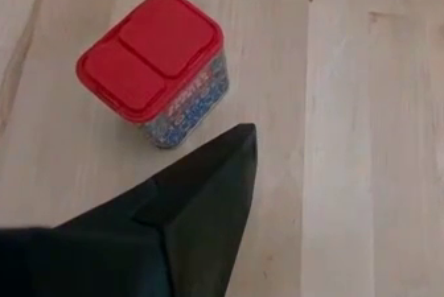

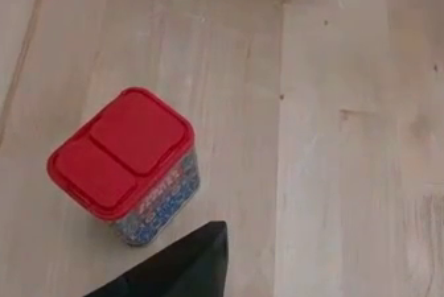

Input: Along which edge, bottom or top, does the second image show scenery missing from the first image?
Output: top
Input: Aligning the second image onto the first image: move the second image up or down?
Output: up
